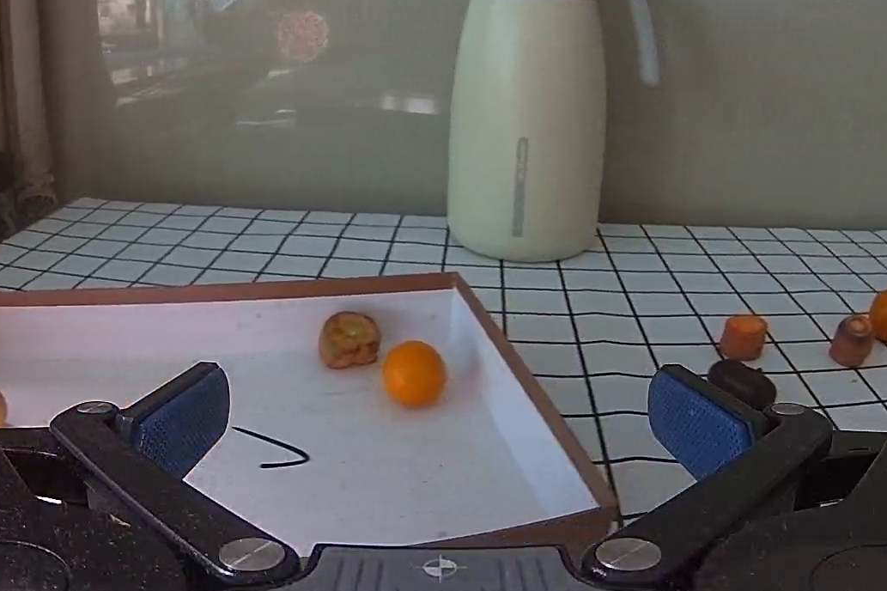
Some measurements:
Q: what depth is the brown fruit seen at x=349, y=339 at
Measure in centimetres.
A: 35 cm
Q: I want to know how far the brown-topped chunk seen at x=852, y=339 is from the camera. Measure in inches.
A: 14 in
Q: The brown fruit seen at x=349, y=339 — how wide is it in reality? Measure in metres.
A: 0.04 m
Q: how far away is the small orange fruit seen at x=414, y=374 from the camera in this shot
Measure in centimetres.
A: 32 cm
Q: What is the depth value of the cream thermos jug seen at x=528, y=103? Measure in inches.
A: 19 in
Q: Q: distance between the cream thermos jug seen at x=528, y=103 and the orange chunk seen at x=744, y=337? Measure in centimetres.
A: 24 cm
